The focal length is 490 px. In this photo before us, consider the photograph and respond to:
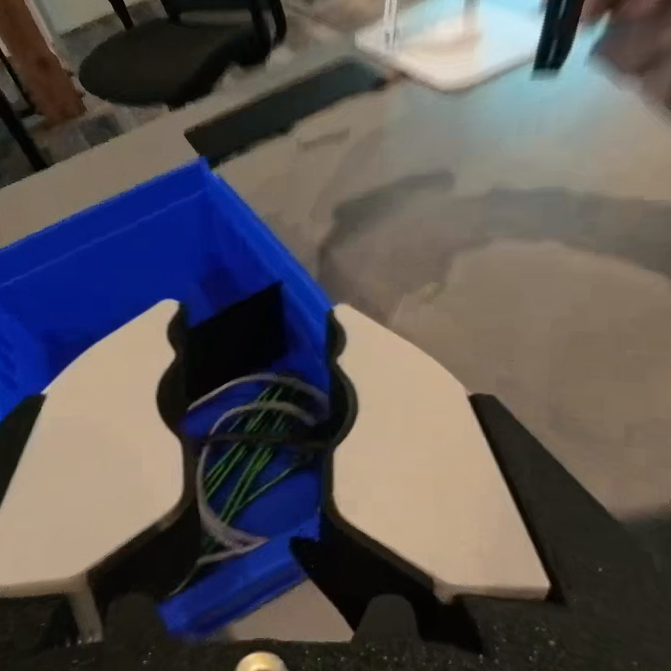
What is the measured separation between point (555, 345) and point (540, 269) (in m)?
0.07

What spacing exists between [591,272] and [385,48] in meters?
0.45

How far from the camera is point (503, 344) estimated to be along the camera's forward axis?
37.2cm

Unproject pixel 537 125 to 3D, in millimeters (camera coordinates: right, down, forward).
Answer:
(192, -208, 533)

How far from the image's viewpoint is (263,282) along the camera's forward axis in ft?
1.20

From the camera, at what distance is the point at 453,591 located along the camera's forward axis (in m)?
0.06

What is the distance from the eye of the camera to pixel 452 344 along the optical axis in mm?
376

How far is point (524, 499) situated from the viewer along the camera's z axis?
77 mm

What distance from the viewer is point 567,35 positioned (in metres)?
0.24

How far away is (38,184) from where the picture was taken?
59.9cm

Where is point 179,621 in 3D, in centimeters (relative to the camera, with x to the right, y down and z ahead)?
(-7.7, 13.8, 22.6)

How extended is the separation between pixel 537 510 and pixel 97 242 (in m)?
0.39

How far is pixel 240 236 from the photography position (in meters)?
0.36

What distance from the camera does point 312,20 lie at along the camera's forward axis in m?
2.59

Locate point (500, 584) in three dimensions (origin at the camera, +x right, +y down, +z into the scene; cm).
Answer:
(2.0, 3.1, 6.5)
